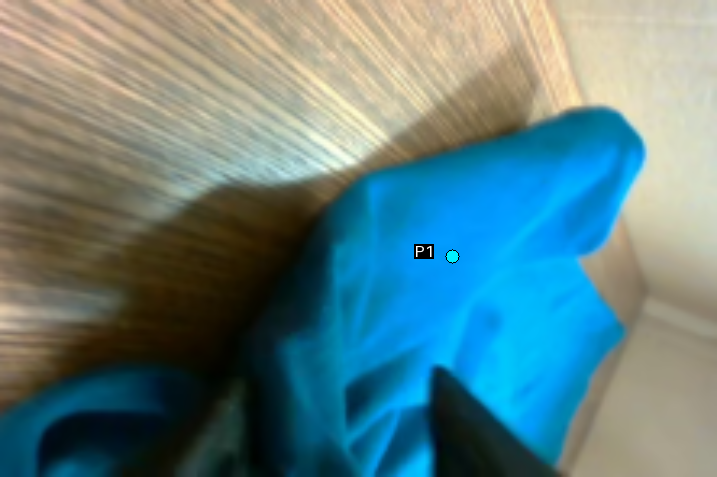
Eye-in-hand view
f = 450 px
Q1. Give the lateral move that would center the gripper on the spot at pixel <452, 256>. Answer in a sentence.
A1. I'd say 1.6 inches right.

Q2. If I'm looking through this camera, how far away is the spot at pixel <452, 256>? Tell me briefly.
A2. Close to 6.3 inches.

